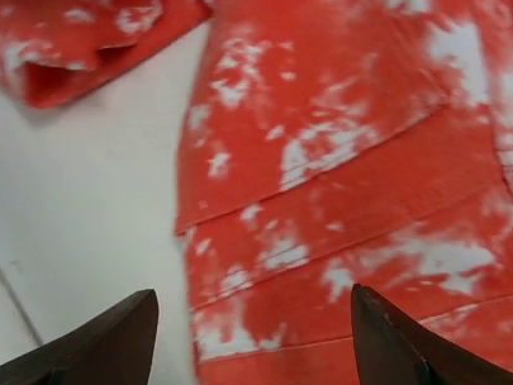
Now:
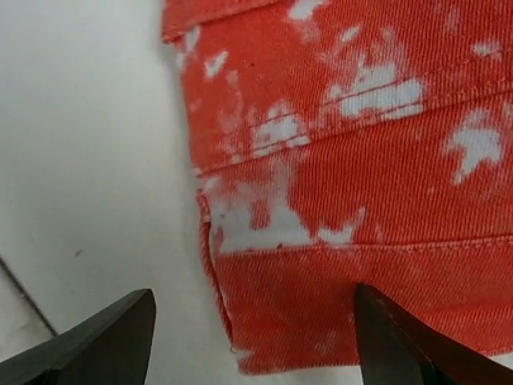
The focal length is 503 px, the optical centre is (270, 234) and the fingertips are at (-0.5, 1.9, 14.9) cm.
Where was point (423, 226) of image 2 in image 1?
[318, 331]
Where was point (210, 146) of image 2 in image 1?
[198, 293]
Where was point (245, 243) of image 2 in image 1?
[217, 353]
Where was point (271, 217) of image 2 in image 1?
[232, 334]
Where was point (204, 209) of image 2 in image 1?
[194, 333]
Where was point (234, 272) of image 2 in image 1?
[211, 373]
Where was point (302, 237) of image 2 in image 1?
[250, 346]
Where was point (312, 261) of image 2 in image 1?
[256, 361]
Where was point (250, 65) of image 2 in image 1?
[221, 245]
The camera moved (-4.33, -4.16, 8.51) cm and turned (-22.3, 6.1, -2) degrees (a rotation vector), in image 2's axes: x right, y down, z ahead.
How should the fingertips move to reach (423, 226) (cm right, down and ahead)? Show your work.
In image 1: (318, 331)
Lens distortion: small
Corrected for the turn = (318, 331) rotated by (22.3, -6.1, 2) degrees = (264, 133)
Disparity in x = 264 - 423 = -159 px
Pixels from centre = 264 - 270 = -6 px
Depth = (focal length * move right - pixels from centre * move ahead) / disparity = (503 * (-4.33) - (-6) * 8.51) / (-159) = (-2177.99 - (-51.06)) / (-159) = -2126.93 / (-159) = 13.4 cm
Right of the camera = (x - centre x) * depth / focal length = (423 - 270) * 13.4 / 503 = 4.1 cm
Down from the camera = (y - centre y) * depth / focal length = (226 - 234) * 13.4 / 503 = -0.2 cm
From the fingertips = (right, down, depth) - fingertips = (4.1, -0.2, 13.4) - (-0.5, 1.9, 14.9) = (4.6, -2.1, -1.5) cm
Between the fingers? no
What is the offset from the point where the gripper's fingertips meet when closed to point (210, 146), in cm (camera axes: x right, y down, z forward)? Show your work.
In image 1: (198, 293)
Lens distortion: small
Corrected for the turn = (198, 293) rotated by (22.3, -6.1, 2) degrees = (140, 89)
Disparity in x = 140 - 210 = -70 px
Pixels from centre = 140 - 270 = -130 px
Depth = (focal length * move right - pixels from centre * move ahead) / disparity = (503 * (-4.33) - (-130) * 8.51) / (-70) = (-2177.99 - (-1106.3)) / (-70) = -1071.69 / (-70) = 15.3 cm
Right of the camera = (x - centre x) * depth / focal length = (210 - 270) * 15.3 / 503 = -1.8 cm
Down from the camera = (y - centre y) * depth / focal length = (146 - 234) * 15.3 / 503 = -2.7 cm
From the fingertips = (right, down, depth) - fingertips = (-1.8, -2.7, 15.3) - (-0.5, 1.9, 14.9) = (-1.3, -4.6, 0.4) cm
Between the fingers? no
